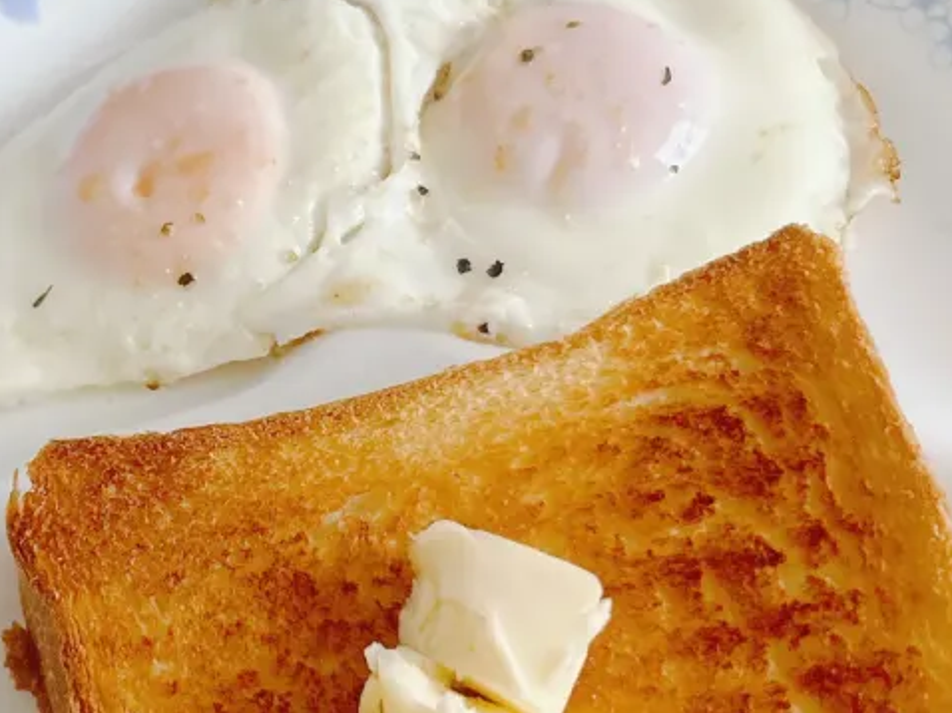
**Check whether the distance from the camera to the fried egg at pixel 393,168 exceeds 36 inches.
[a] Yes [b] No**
[b]

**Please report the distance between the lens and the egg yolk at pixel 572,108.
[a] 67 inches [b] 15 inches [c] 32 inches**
[b]

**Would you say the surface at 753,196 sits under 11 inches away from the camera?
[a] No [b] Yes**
[a]

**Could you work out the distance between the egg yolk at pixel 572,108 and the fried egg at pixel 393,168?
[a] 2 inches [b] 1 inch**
[b]

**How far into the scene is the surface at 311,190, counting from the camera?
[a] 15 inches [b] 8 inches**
[a]

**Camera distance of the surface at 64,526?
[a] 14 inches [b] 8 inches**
[a]

